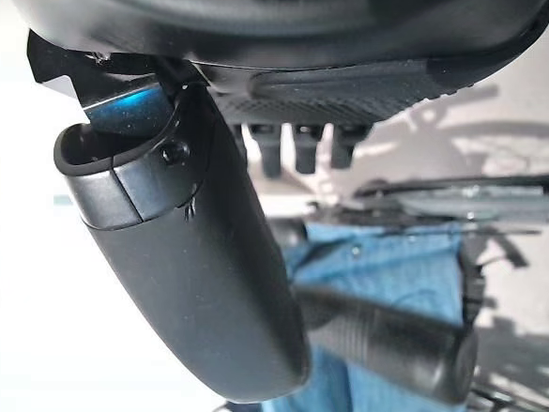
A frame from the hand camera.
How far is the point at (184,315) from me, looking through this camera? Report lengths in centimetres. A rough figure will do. Looks like 8cm.
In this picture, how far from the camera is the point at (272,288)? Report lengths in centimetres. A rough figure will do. Around 8cm.
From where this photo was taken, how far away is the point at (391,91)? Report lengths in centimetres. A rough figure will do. The point at (391,91) sits about 6cm away.
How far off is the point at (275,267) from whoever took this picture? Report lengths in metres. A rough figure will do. 0.08m from the camera.
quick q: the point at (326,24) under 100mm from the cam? yes
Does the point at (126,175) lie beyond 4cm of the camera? yes
